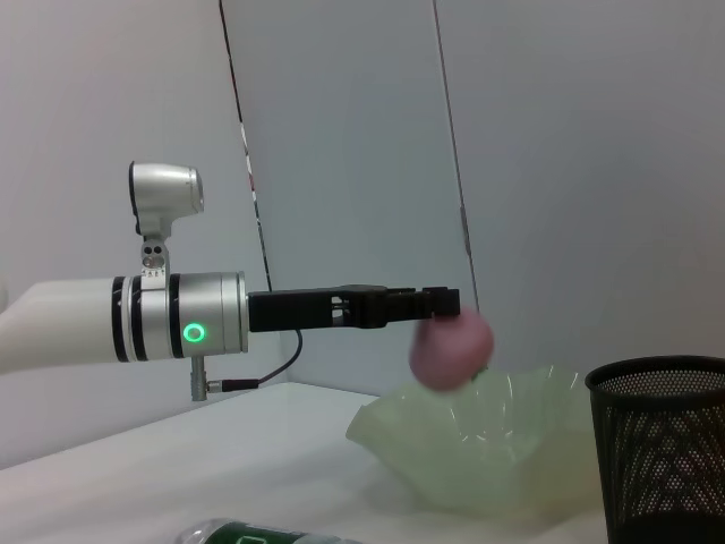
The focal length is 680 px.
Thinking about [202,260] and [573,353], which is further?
[202,260]

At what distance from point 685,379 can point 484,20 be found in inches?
14.44

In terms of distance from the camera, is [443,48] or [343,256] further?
[343,256]

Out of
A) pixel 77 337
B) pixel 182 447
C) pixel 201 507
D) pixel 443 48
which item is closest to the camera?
pixel 77 337

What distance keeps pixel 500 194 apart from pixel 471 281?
0.096 m

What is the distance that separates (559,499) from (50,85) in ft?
2.379

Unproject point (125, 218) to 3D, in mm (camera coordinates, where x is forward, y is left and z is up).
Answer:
(875, 310, 71)

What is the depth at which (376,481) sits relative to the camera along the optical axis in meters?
0.567

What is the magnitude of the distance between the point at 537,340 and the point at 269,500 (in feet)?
0.899

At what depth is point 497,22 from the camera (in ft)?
1.980

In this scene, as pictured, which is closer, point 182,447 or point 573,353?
point 573,353

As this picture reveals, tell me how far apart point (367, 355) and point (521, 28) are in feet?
1.377

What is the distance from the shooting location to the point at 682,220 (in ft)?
1.666

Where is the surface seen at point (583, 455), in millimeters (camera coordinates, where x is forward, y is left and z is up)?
(455, -141, -119)

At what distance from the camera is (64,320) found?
446 mm

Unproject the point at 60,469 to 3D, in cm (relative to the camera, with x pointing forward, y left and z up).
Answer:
(73.6, 32.9, -20.8)

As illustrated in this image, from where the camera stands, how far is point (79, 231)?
842 millimetres

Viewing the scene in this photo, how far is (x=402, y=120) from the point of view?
718mm

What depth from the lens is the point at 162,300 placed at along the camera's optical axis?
454 millimetres

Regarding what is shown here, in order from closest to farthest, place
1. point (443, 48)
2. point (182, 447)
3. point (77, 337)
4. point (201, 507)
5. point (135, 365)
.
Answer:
point (77, 337), point (201, 507), point (443, 48), point (182, 447), point (135, 365)

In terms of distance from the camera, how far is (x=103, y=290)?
17.99 inches

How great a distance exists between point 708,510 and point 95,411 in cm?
71.6

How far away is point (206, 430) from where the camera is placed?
2.632ft
